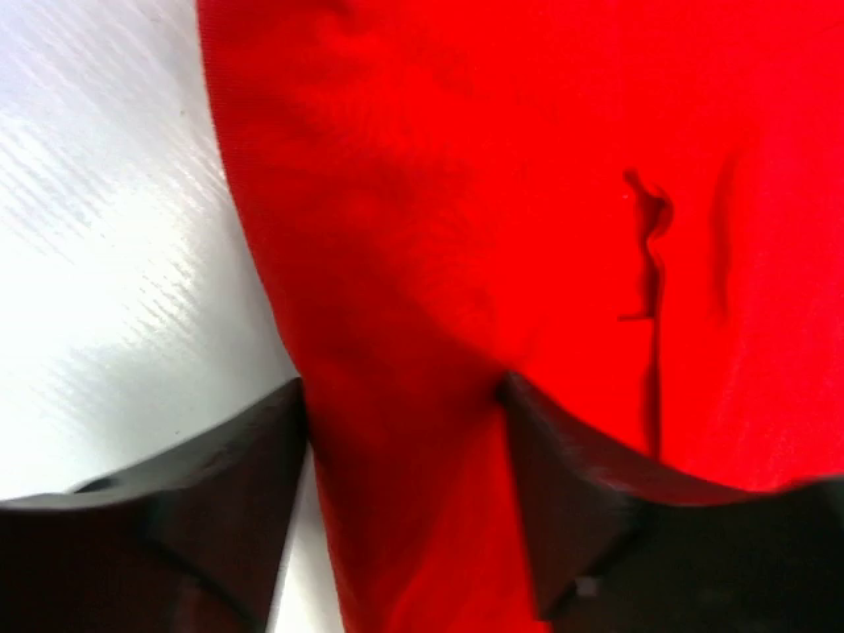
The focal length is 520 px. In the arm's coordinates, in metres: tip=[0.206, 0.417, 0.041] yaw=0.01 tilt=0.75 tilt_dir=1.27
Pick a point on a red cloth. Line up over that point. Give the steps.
Red cloth: pixel (429, 154)
Going straight down, the gripper lands at: (406, 387)
Offset right in the picture ≈ 0.004 m
Offset up in the picture ≈ 0.062 m
Picture right, in the arm's axes = (cos(yaw), sin(yaw)) = (cos(0.01), sin(0.01)) = (1.000, 0.010)
Picture up, in the arm's axes = (-sin(yaw), cos(yaw)) = (-0.010, 1.000)
Move = offset right × picture right + offset up × picture up = 0.004 × (1.000, 0.010) + 0.062 × (-0.010, 1.000) = (0.003, 0.062) m
Goal = tip + move = (0.206, 0.417) + (0.003, 0.062) = (0.209, 0.479) m
Length of the move = √(0.003² + 0.062²) = 0.062 m
Lined up already (within 0.02 m)? 0.062 ≥ 0.02, so no
